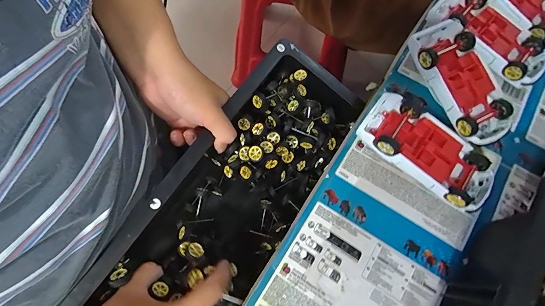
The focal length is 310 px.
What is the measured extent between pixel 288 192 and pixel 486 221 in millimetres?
228

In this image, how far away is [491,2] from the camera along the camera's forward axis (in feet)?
1.108

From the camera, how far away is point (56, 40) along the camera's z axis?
0.211 m

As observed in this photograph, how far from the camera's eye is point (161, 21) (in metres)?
0.314

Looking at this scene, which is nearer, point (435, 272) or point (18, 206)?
point (18, 206)

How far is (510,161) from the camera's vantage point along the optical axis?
1.024 ft

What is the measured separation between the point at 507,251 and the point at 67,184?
36.0 centimetres

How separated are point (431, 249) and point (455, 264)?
0.024 metres

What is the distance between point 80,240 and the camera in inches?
10.35

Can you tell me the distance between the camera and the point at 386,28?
647 mm

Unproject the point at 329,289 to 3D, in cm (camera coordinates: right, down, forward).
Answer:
(5.0, 11.9, 26.9)

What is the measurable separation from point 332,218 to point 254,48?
783 millimetres

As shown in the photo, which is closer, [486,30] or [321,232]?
[321,232]

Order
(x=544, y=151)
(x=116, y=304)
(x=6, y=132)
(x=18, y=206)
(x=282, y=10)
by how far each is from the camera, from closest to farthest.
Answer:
1. (x=6, y=132)
2. (x=18, y=206)
3. (x=116, y=304)
4. (x=544, y=151)
5. (x=282, y=10)

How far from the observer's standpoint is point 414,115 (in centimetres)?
29.5

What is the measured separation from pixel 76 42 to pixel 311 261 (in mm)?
258

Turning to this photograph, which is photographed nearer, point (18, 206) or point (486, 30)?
point (18, 206)

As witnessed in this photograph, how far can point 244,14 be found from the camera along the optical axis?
2.820 feet

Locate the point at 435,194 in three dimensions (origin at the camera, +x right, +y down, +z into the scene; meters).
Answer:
(0.153, 0.039, 0.290)

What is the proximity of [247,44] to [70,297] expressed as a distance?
0.823m

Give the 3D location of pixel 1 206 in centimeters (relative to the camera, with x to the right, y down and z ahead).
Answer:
(-17.9, 3.6, 20.4)

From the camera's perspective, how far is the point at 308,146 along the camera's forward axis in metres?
0.390

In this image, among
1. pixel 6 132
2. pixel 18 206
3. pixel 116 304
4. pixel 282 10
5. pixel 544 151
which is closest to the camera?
pixel 6 132
